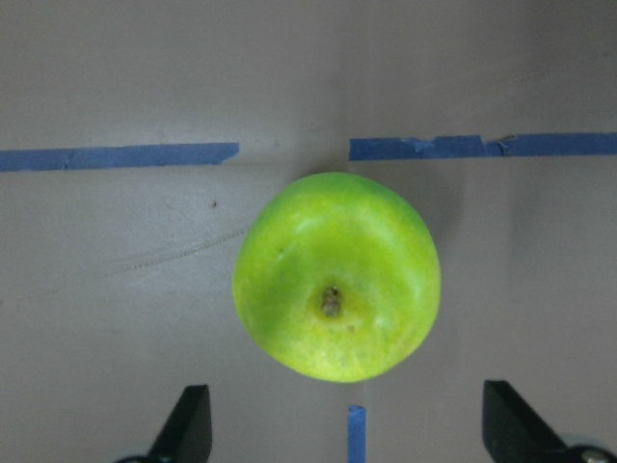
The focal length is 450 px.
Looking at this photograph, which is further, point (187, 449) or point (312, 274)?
point (312, 274)

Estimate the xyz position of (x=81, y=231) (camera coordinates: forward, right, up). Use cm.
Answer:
(21.9, -11.2, 0.0)

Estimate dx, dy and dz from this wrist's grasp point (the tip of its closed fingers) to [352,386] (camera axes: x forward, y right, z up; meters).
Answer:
(0.078, 0.010, -0.025)

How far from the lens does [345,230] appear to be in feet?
0.513

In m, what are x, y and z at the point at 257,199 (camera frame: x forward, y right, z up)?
(0.212, -0.025, 0.015)

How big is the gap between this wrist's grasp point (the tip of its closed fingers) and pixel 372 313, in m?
0.030

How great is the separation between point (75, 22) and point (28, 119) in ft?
0.162

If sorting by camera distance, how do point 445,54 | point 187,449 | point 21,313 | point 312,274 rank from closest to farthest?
point 187,449 < point 312,274 < point 445,54 < point 21,313

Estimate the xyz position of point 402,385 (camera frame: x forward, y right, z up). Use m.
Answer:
(0.237, 0.049, -0.081)

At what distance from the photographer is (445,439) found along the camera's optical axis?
0.246m

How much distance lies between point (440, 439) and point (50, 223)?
0.232 meters

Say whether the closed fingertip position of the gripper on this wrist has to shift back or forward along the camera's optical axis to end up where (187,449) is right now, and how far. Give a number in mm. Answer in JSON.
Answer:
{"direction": "back", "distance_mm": 40}

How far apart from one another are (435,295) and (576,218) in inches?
3.62

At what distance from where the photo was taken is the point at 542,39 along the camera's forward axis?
0.621 ft

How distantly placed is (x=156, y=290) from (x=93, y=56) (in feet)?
0.370

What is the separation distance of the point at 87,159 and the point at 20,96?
0.040 meters

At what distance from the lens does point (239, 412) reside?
0.245 metres

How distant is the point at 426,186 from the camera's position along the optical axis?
0.208 meters

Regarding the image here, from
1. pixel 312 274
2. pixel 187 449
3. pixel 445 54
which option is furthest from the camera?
pixel 445 54

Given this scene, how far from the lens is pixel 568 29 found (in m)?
0.188

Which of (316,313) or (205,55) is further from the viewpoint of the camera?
(205,55)

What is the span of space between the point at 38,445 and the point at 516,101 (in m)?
0.311

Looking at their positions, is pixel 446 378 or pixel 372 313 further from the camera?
pixel 446 378

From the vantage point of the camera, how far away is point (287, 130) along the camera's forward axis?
0.666 feet

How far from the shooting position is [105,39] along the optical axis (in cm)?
19.5

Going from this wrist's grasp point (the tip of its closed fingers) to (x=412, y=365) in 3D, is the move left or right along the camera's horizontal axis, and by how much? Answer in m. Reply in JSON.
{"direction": "right", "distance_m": 0.041}

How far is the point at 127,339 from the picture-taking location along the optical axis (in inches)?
9.24
